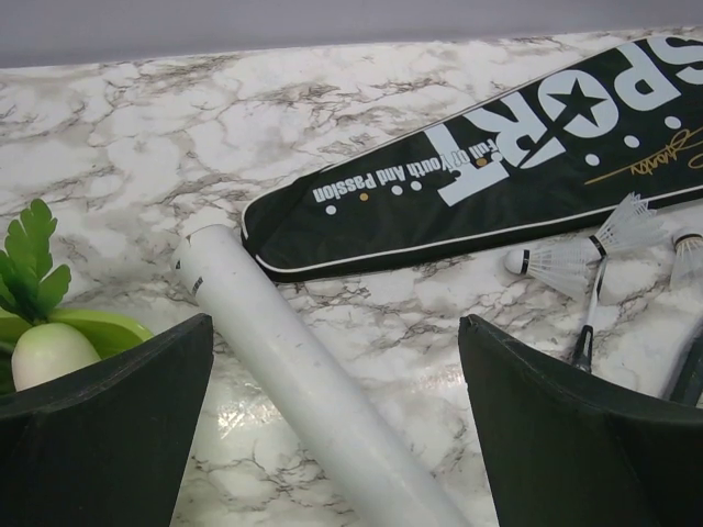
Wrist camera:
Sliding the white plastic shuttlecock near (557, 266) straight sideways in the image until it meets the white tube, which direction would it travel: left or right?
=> left
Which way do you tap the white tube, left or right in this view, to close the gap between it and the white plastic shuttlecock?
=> right
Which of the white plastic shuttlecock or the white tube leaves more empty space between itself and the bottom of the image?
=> the white plastic shuttlecock
